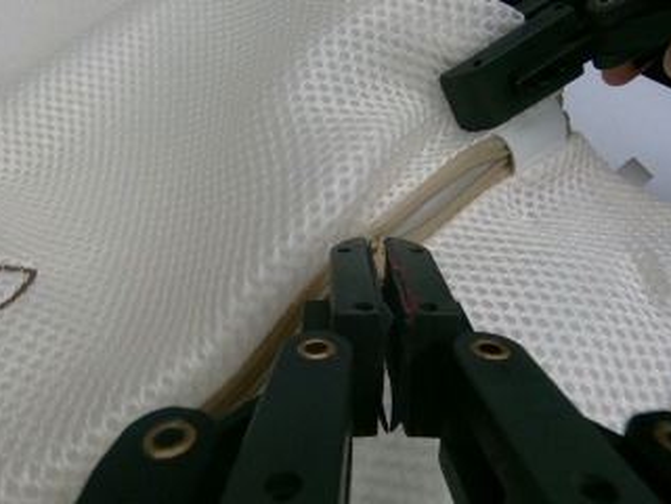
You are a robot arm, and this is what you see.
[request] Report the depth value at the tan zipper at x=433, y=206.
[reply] approx. 140 millimeters
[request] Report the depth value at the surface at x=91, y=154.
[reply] approx. 180 millimeters
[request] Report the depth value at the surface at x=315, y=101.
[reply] approx. 160 millimeters
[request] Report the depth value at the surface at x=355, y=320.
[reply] approx. 75 millimeters
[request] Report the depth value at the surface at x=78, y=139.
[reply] approx. 182 millimeters
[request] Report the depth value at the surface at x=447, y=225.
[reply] approx. 142 millimeters
